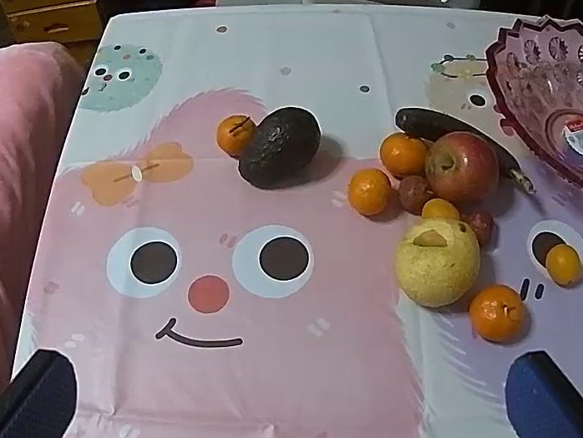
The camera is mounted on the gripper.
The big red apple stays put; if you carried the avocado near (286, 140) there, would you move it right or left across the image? right
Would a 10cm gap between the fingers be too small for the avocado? No.
